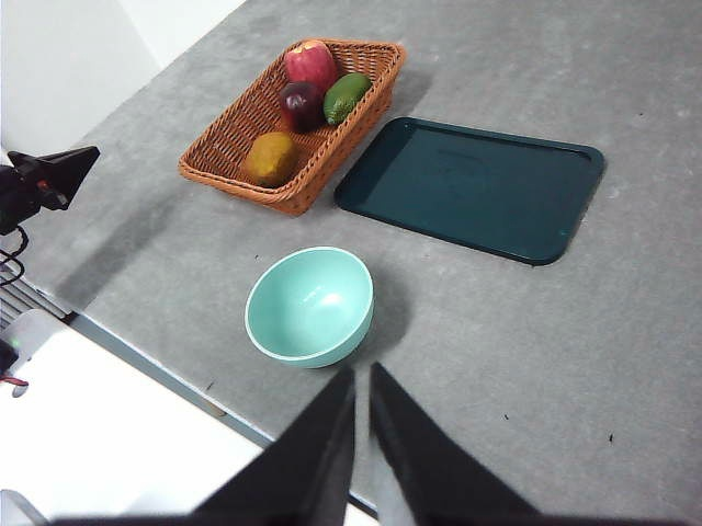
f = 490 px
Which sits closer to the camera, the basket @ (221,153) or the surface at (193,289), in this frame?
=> The surface at (193,289) is closer to the camera.
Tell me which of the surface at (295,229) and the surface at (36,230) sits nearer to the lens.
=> It's the surface at (295,229).
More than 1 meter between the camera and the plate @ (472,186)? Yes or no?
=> No
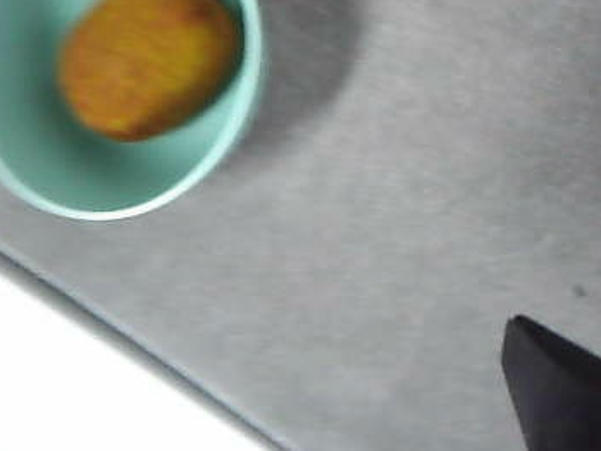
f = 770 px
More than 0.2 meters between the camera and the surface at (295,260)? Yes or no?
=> Yes
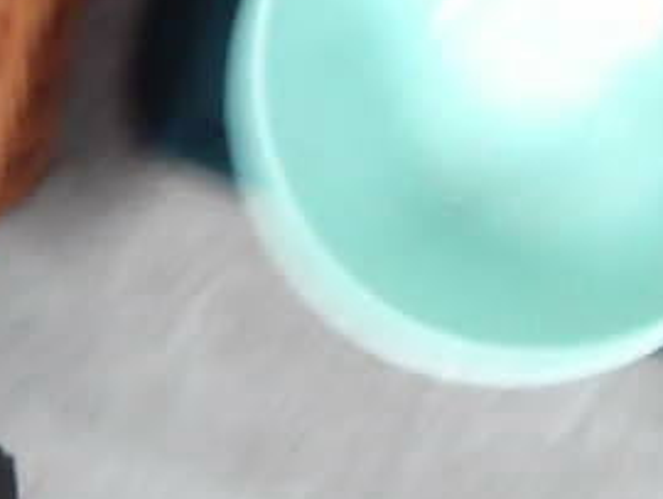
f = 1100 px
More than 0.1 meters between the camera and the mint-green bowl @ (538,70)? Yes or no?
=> Yes
